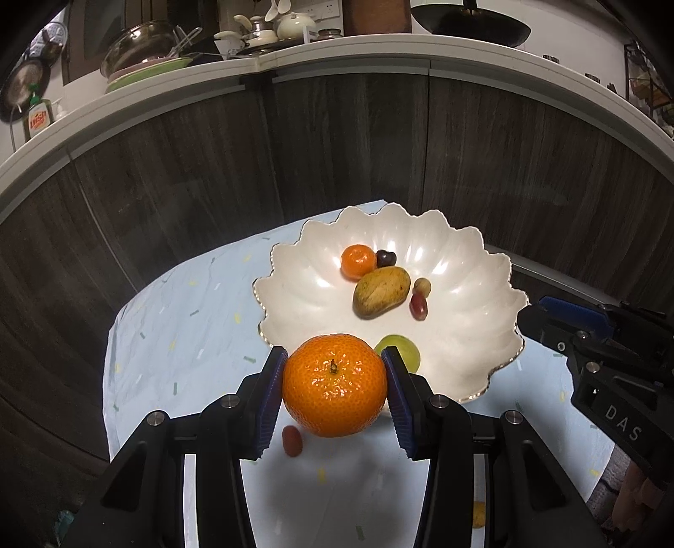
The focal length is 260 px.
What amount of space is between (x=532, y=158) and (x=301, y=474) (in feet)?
1.744

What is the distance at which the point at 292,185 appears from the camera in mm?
624

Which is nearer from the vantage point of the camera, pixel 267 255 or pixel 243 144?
pixel 267 255

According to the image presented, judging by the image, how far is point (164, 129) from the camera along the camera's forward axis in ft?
1.063

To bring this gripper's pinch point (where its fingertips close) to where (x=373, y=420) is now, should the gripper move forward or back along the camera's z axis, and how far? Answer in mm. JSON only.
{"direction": "back", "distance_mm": 33}

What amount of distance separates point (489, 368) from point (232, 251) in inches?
15.66

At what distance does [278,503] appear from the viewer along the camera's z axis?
0.518 feet

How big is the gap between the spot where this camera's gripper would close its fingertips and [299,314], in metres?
0.163

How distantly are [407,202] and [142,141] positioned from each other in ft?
1.715

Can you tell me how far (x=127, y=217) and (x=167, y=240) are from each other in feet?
0.343

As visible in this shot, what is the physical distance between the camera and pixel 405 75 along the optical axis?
0.320 meters

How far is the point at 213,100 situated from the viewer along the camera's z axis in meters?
0.381

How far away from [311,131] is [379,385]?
54.9 cm

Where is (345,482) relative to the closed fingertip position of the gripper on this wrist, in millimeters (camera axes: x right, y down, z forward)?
(10, 130, 42)

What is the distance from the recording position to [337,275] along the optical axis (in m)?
0.337

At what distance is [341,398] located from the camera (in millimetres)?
87

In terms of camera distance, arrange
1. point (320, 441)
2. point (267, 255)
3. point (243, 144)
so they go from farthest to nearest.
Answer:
point (243, 144), point (267, 255), point (320, 441)

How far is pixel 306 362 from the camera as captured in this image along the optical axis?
0.097m

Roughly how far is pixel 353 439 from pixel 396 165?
18.12 inches

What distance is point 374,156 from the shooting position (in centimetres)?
46.4

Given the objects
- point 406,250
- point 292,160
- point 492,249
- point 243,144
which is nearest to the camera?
point 406,250

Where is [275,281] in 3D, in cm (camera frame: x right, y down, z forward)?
(-6.4, -0.6, 28.1)

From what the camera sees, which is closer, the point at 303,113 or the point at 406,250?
the point at 406,250

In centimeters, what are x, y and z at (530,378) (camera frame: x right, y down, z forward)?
(21.7, 10.1, 21.1)

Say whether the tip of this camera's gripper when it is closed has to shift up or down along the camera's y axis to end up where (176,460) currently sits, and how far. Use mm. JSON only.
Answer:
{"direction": "down", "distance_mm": 18}

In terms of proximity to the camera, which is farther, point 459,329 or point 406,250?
point 406,250

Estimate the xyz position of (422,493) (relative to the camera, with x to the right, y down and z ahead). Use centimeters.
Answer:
(7.4, 17.3, 15.6)
